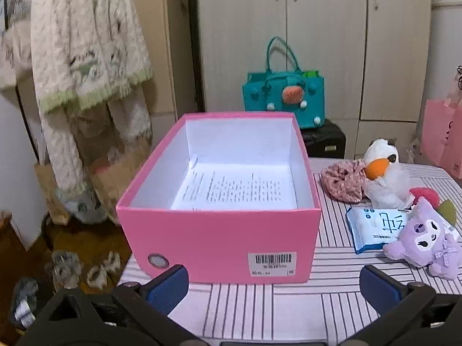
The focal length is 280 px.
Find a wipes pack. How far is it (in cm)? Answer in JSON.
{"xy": [374, 228], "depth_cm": 36.2}
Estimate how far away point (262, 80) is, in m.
1.021
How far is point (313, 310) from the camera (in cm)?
28.3
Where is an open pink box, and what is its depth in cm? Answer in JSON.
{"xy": [217, 246], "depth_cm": 27.1}
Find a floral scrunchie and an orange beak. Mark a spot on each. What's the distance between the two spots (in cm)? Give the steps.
Floral scrunchie: pixel (342, 178), depth ≈ 45.4 cm
Orange beak: pixel (381, 167), depth ≈ 43.9 cm
Difference in the image plane ≈ 6.9 cm
Depth difference = 45.4 − 43.9 = 1.5 cm
Straight-line distance = √(difference in the image plane² + depth difference²) = √(6.9² + 1.5²) = 7.1 cm
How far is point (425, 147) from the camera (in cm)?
108.1
